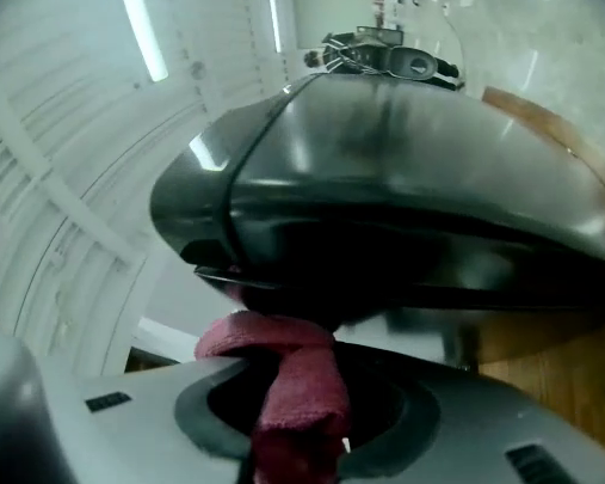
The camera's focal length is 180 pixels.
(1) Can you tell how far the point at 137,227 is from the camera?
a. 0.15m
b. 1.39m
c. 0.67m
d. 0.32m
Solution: b. 1.39m
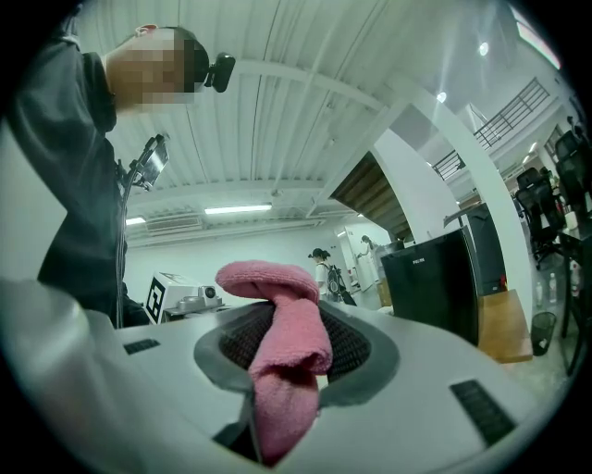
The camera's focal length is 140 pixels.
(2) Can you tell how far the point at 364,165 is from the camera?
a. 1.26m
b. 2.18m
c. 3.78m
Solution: b. 2.18m
